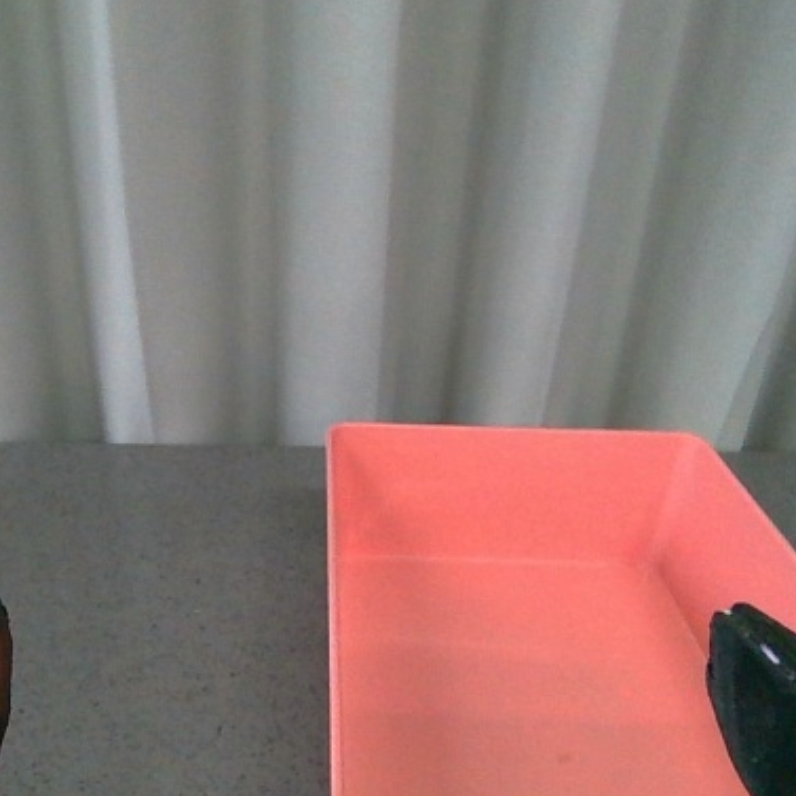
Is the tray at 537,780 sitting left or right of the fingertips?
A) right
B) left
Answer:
A)
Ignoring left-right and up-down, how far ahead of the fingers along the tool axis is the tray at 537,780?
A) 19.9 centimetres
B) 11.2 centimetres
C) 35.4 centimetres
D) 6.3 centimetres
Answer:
A)
